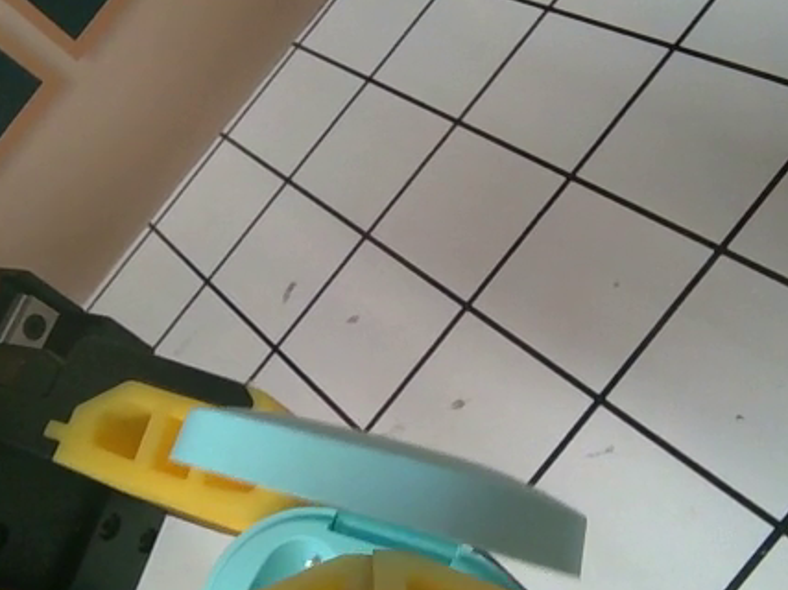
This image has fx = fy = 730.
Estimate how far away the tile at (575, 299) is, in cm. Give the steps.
Real size ≈ 9.3 cm
Edges: (537, 347), (641, 217)
Size in pixels = √((641 − 537)² + (347 − 217)²) = 166 px
Depth = focal length × real size / size in pixels = 730 × 9.3 / 166 = 40.9 cm
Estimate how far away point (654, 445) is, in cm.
35.7
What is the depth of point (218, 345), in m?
0.53
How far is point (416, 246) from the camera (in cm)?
47.8
